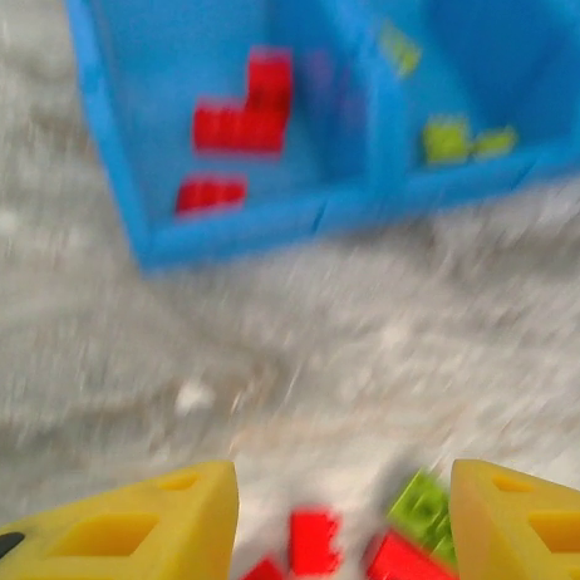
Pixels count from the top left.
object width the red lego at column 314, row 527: 2.0 cm
